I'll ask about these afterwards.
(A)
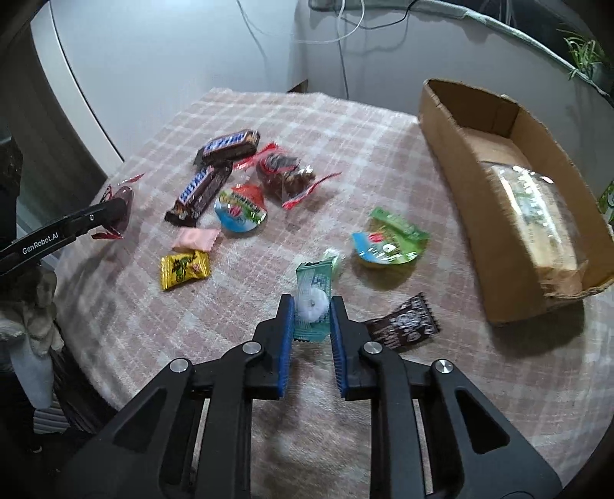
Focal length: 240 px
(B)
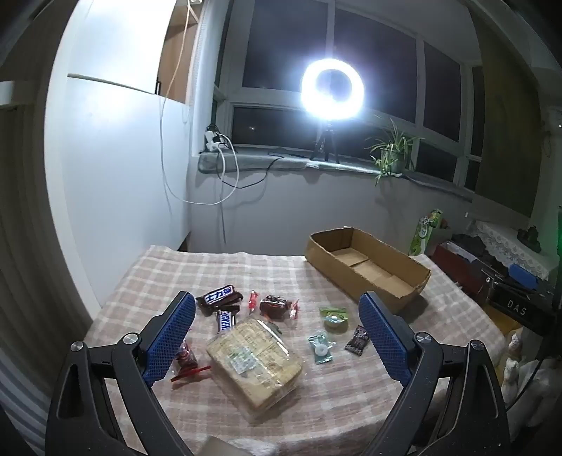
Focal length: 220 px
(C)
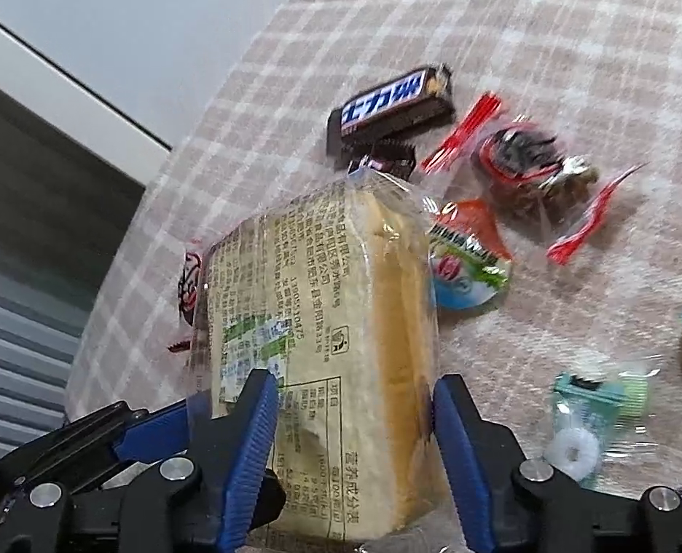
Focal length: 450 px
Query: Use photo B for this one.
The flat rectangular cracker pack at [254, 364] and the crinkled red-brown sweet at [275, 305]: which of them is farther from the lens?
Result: The crinkled red-brown sweet
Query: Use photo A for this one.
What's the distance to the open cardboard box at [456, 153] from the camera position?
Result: 15.4cm
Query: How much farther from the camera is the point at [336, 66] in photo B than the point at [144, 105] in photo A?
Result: 39.7cm
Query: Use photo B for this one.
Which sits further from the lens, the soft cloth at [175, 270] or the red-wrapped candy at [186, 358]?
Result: The soft cloth
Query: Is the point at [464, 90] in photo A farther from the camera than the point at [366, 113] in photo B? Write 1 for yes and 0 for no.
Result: 0
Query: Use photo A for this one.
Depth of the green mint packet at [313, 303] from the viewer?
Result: 11.7cm
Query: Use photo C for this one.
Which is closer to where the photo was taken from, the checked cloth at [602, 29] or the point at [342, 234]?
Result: The point at [342, 234]
